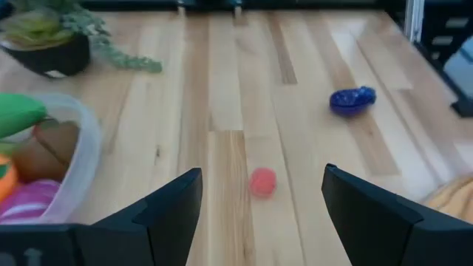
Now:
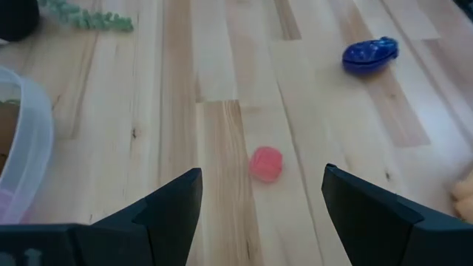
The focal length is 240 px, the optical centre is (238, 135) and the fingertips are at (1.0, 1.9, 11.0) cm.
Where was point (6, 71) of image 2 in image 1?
[70, 98]
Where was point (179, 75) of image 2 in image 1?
[196, 109]
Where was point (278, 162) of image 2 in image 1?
[273, 181]
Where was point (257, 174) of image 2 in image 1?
[255, 190]
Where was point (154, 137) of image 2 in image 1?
[174, 156]
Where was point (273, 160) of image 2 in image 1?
[268, 179]
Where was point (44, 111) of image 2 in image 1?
[93, 129]
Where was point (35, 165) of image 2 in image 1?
[87, 171]
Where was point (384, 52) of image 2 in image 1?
[363, 98]
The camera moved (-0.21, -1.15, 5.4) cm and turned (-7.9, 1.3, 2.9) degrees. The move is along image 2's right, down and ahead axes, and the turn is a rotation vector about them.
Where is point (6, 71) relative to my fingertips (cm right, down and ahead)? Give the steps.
Match in image 1: (70, 98)
Lens distortion: small
With the camera's turn undone = (70, 98) rotated by (7.9, -1.3, -2.9) degrees = (54, 71)
Disparity in x = 54 - 6 = 48 px
Pixels from centre = 54 - 238 = -184 px
Depth = (focal length * move right - pixels from centre * move ahead) / disparity = (240 * (-0.21) - (-184) * 5.4) / 48 = (-50.4 - (-993.6)) / 48 = 943.2 / 48 = 19.7 cm
Right of the camera ~ -19.3 cm
Down from the camera ~ -5.3 cm
From the fingertips = (right, down, depth) - fingertips = (-19.3, -5.3, 19.7) - (1.0, 1.9, 11.0) = (-20.3, -7.2, 8.7) cm
Between the fingers? no
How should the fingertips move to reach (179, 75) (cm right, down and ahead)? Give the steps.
Match in image 1: (196, 109)
Lens distortion: small
With the camera's turn undone = (196, 109) rotated by (7.9, -1.3, -2.9) degrees = (187, 77)
Disparity in x = 187 - 179 = 8 px, too small to triangulate
Depth ~ 25.8 cm
Right of the camera = (x - centre x) * depth / focal length = (179 - 238) * 25.8 / 240 = -6.3 cm
Down from the camera = (y - centre y) * depth / focal length = (75 - 135) * 25.8 / 240 = -6.5 cm
From the fingertips = (right, down, depth) - fingertips = (-6.3, -6.5, 25.8) - (1.0, 1.9, 11.0) = (-7.3, -8.4, 14.8) cm
Between the fingers? no
